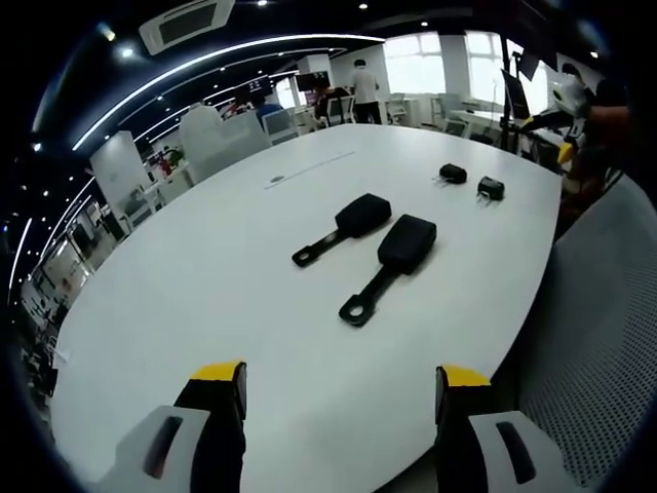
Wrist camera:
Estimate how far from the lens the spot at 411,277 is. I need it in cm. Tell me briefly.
Close to 23.6 centimetres.

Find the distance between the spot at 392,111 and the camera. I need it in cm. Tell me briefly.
333.3 centimetres from the camera.

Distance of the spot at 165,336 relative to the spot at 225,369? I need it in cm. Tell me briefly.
~25.1 centimetres

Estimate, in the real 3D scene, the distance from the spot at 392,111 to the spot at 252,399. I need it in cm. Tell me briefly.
Best guess: 449.4 centimetres.

